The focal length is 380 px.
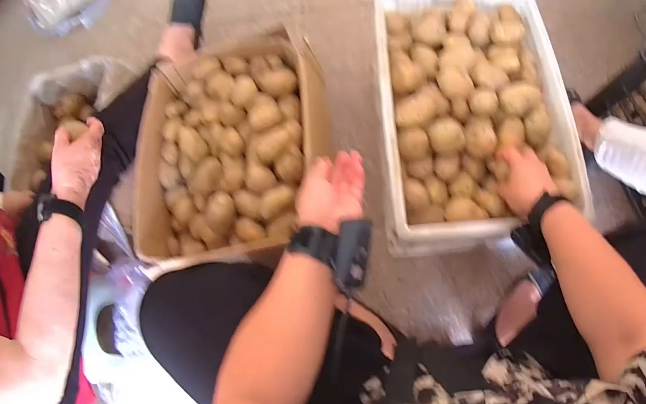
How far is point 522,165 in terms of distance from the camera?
1.479ft

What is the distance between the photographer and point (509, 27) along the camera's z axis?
1.883ft

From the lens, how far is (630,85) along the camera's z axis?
584 mm

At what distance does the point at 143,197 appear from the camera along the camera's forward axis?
0.66 metres

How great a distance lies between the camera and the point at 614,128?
563 mm

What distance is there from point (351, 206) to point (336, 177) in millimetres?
82

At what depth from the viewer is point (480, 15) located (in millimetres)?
608

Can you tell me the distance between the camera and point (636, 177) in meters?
0.51

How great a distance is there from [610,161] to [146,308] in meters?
0.83

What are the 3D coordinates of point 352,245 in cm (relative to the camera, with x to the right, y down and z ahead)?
(2.9, 4.3, 36.9)

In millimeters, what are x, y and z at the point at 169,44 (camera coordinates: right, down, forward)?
(-391, -375, 800)

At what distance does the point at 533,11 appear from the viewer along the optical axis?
569 mm

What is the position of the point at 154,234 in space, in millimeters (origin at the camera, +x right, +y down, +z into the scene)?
(-333, 57, 679)

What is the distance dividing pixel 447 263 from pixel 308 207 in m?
0.42

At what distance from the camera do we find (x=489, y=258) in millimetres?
717
